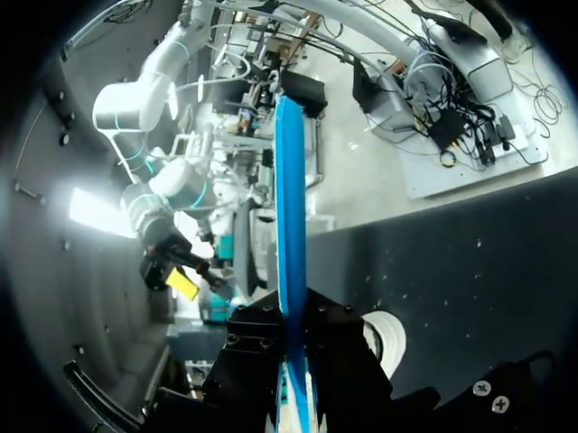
[request] Which lies at the greater depth: the insole at pixel (291,217) or the surface at (244,133)?
A. the insole at pixel (291,217)
B. the surface at (244,133)
[reply] B
[request] Depth reading at the surface at (393,168)?
A. 103.3 centimeters
B. 55.4 centimeters
[reply] A
[request] Can you tell how far the surface at (428,228) is from the camera?
A. 10.7 centimeters
B. 25.0 centimeters
C. 16.3 centimeters
D. 38.3 centimeters
[reply] C
[request] How far is the surface at (396,198) from me, looking through this camera?
A. 101.4 centimeters
B. 196.1 centimeters
[reply] A
[request] Does the gap between the lens and the surface at (331,97) exceed 78 centimeters?
A. Yes
B. No
[reply] A
